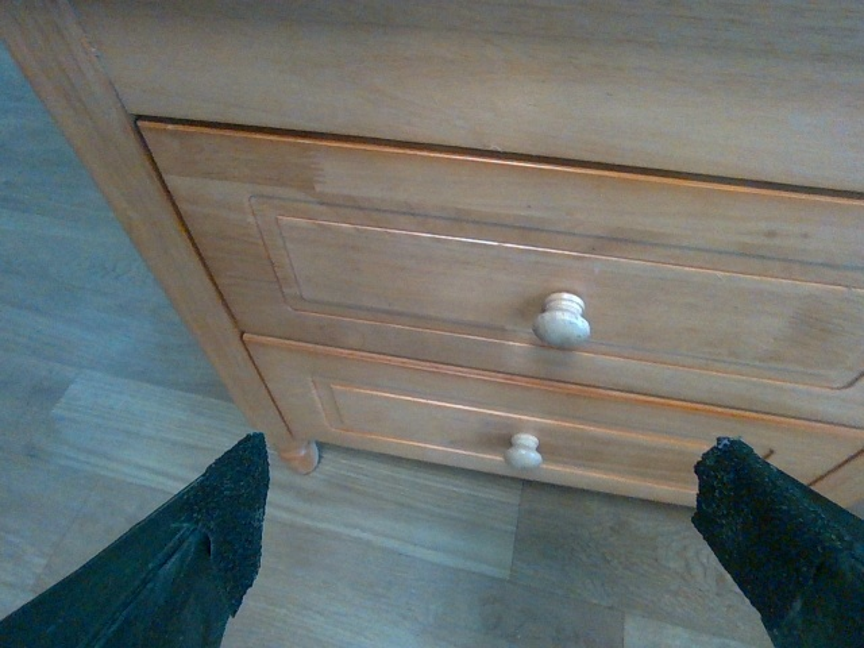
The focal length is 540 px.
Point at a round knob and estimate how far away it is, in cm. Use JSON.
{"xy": [562, 327], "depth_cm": 23.5}
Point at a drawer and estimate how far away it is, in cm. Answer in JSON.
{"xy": [721, 290], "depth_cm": 22.6}
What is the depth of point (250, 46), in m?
0.182
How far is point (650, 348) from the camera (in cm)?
26.6
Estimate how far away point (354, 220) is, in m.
0.237
